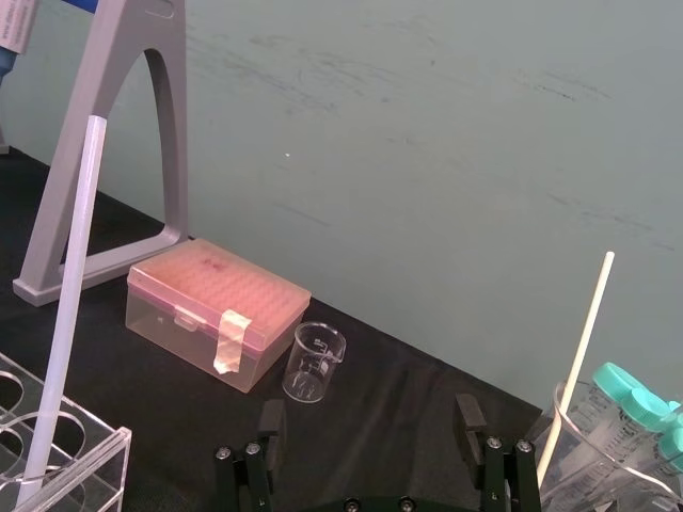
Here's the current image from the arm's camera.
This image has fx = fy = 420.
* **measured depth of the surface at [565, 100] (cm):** 55.4
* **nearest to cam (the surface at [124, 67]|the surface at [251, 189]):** surface at [124, 67]
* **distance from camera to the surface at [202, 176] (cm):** 76.2
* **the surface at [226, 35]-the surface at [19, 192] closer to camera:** surface at [19, 192]
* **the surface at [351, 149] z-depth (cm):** 66.3
